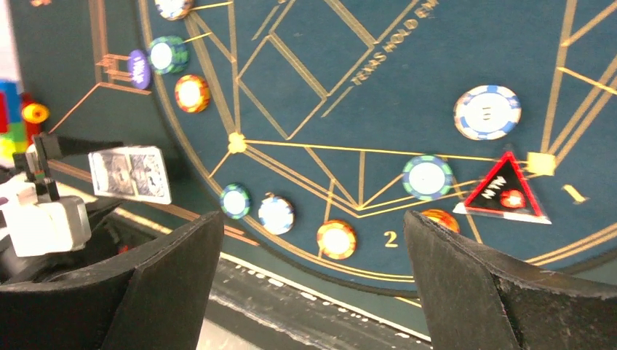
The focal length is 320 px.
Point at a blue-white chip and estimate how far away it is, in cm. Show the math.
Location: (487, 109)
Opposite edges: (487, 85), (487, 139)
Size in pixels = 139 - 85 = 54 px
True size ≈ 3.9 cm
Distance = focal length × true size / size in pixels = 320 × 3.9 / 54 = 23.1 cm
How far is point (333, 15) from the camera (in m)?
0.283
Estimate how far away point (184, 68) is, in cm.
37.1
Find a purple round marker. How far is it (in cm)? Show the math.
Location: (137, 58)
Opposite edges: (134, 50), (144, 89)
Size in pixels = √((144 - 134)² + (89 - 50)²) = 40 px
True size ≈ 4.8 cm
Distance = focal length × true size / size in pixels = 320 × 4.8 / 40 = 38.4 cm
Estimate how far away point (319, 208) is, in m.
0.337
